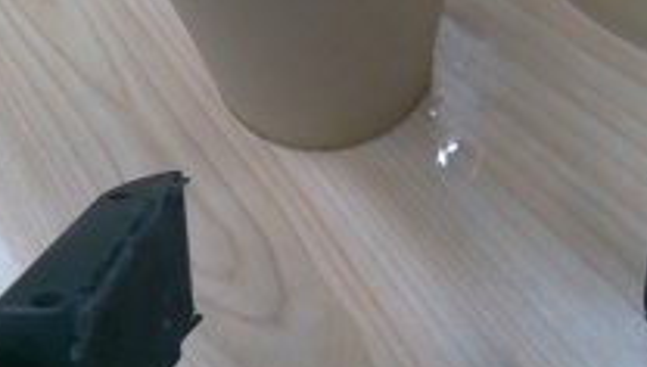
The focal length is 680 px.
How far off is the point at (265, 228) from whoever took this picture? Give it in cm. Approx. 14.6 centimeters
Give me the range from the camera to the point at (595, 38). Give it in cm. Approx. 16.4 centimeters
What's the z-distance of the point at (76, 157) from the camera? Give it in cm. Approx. 15.8 centimeters
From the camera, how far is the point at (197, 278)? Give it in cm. Approx. 14.2 centimeters
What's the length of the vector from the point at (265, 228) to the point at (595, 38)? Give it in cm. Approx. 9.4 centimeters
